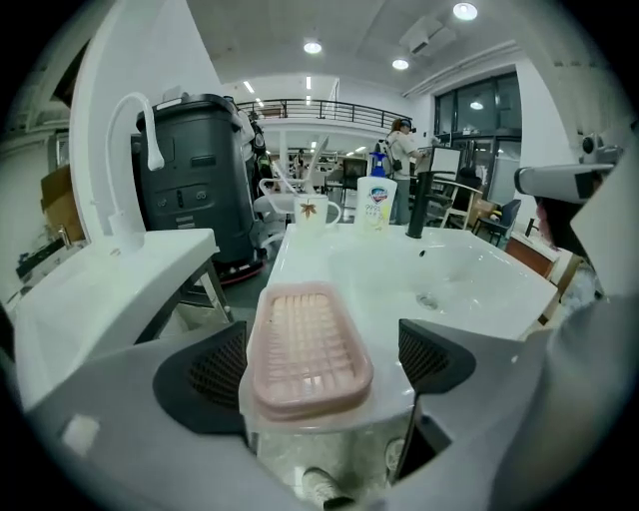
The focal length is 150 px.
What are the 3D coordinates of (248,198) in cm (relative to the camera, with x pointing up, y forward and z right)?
(37.8, 92.0, -49.8)

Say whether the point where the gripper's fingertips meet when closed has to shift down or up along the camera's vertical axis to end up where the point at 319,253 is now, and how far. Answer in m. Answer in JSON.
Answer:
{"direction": "up", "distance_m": 0.055}

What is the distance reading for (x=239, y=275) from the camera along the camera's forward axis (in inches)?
32.47

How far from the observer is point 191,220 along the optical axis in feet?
1.947

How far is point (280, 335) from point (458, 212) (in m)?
2.095

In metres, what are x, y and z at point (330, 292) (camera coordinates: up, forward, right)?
(-0.043, 0.165, 0.010)

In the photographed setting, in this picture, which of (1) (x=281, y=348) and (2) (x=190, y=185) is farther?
(2) (x=190, y=185)

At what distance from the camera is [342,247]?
302 millimetres

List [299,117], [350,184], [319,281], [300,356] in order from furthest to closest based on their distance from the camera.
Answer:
1. [299,117]
2. [350,184]
3. [319,281]
4. [300,356]

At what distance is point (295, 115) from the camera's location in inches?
157.43

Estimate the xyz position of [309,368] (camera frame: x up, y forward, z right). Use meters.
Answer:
(-0.087, 0.098, -0.010)

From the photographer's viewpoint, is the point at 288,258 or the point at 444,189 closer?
the point at 288,258

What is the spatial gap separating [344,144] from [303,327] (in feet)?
19.412

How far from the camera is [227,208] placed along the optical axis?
66.6 cm

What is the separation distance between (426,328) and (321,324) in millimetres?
88

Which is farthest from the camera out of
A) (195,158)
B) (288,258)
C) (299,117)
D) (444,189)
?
(299,117)

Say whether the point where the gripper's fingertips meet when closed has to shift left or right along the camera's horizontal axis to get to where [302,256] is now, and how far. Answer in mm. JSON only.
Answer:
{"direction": "left", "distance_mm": 43}

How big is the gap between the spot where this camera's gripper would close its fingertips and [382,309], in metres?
0.087

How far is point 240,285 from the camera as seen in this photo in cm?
82.9

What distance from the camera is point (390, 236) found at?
1.207 ft

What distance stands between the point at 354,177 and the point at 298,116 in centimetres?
380.4

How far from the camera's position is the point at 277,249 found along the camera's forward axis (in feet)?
4.142

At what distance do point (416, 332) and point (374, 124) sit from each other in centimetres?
636.6

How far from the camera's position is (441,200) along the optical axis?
0.874ft

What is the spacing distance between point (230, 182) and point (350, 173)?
2.504m

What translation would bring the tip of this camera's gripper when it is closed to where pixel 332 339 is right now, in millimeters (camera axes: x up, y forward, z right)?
(-21, 10, 1)

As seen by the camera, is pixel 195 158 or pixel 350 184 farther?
pixel 350 184
